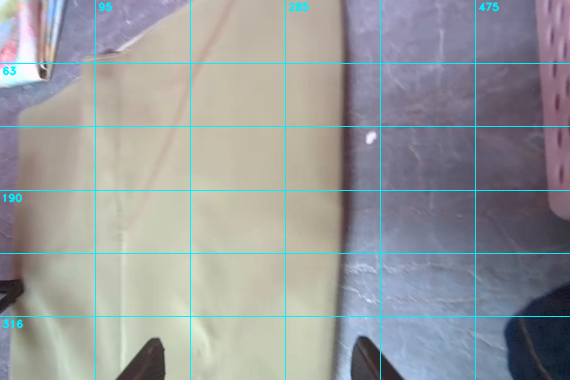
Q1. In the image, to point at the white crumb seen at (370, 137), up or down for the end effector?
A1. up

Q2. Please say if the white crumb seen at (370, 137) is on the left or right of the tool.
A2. right

